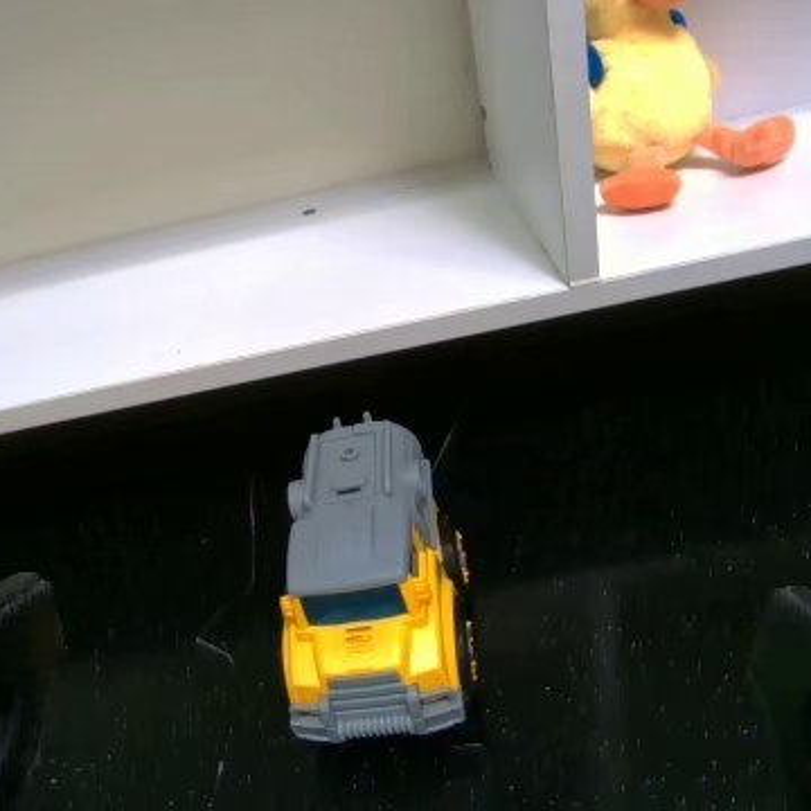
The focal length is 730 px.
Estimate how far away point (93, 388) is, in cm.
30.6
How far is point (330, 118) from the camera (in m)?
0.432
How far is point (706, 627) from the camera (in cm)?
25.4
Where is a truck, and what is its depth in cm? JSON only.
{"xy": [381, 665], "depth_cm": 21.9}
